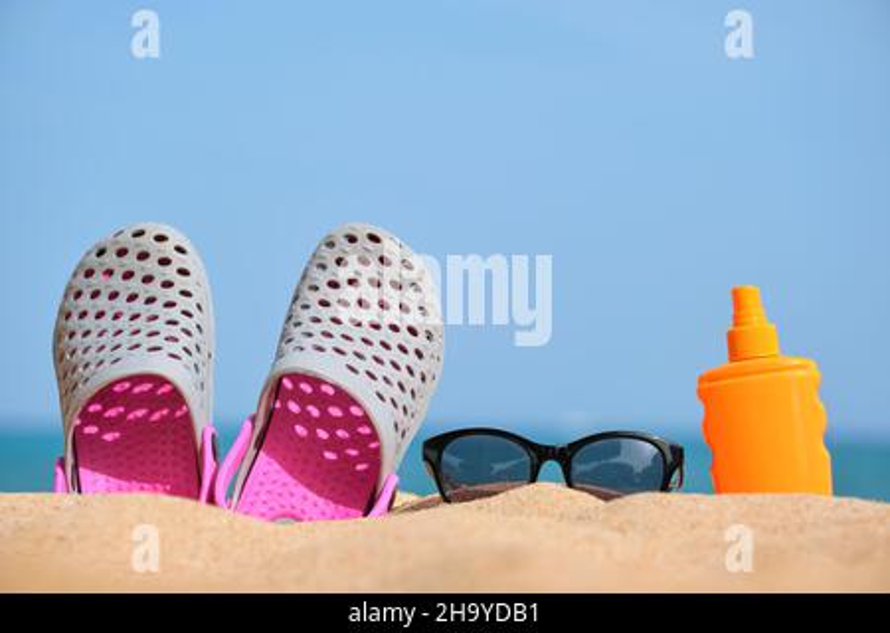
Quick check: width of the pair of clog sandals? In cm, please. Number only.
21.7

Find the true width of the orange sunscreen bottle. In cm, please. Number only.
5.9

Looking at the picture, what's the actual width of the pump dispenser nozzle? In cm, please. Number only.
2.3

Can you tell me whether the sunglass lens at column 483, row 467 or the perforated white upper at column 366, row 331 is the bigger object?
perforated white upper

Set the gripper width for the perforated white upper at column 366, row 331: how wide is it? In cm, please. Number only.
10.0

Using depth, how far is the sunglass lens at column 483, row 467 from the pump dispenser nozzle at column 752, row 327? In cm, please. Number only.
18.4

